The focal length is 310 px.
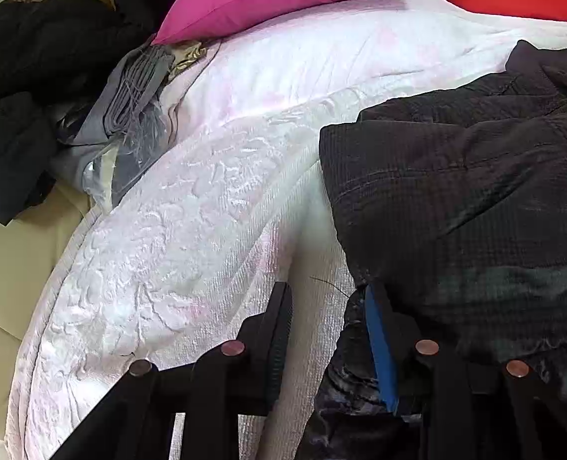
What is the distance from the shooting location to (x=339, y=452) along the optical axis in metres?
0.10

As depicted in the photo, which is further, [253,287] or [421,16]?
[421,16]

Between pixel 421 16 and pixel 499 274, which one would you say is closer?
pixel 499 274

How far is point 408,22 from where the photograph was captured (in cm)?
30.9

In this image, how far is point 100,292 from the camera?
29.6 centimetres

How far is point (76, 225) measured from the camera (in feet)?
1.43

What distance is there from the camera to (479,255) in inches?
4.40

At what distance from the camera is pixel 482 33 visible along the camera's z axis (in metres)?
0.30

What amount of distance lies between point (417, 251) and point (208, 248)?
16.6 cm

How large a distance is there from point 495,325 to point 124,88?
1.726ft

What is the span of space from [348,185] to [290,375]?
0.11 metres

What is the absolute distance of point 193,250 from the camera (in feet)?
0.82

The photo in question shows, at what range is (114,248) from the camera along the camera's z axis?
336 millimetres

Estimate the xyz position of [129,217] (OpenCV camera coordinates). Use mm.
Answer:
(-204, -14, 366)

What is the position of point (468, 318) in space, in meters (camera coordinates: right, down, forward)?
(0.076, 0.039, 0.108)

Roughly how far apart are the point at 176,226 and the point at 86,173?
24.7 centimetres

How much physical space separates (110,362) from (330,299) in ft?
0.66

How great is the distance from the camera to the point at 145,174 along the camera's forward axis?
0.43 metres

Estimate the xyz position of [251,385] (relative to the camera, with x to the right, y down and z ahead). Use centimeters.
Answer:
(-0.9, 4.0, 7.2)

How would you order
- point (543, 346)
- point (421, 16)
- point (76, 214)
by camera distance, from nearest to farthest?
point (543, 346) → point (421, 16) → point (76, 214)

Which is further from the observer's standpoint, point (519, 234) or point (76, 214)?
point (76, 214)

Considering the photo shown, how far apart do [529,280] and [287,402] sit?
0.423ft

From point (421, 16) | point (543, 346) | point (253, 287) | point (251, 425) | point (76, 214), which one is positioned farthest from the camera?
point (76, 214)
